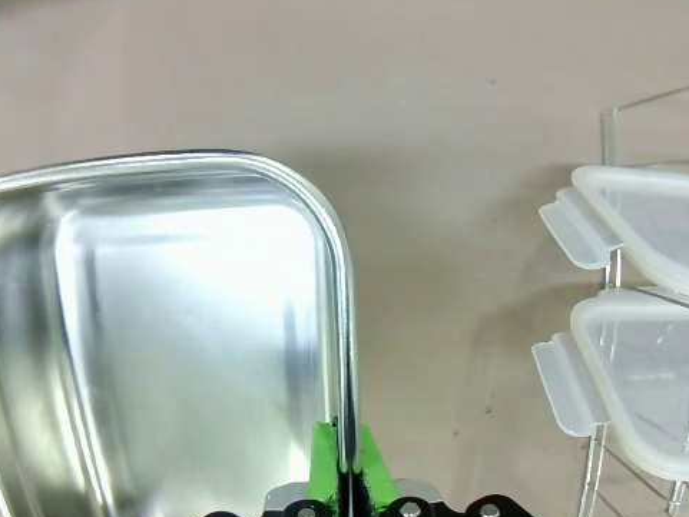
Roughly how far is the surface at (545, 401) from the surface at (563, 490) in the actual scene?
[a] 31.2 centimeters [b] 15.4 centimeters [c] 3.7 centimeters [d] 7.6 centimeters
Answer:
d
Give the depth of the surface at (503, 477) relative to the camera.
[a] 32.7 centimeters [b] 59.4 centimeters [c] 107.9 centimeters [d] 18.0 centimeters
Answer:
a
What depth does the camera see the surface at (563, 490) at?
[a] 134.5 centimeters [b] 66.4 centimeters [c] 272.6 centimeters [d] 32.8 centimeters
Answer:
d
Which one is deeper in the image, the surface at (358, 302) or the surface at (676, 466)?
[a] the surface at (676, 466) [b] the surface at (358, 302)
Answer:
b
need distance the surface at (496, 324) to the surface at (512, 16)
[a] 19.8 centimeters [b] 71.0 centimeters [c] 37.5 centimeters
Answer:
a
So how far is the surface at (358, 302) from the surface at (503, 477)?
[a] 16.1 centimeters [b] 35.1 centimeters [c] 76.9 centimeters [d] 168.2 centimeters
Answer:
a
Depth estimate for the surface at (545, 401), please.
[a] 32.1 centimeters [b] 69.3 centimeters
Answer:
a
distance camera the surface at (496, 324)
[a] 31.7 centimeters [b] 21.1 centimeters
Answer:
a
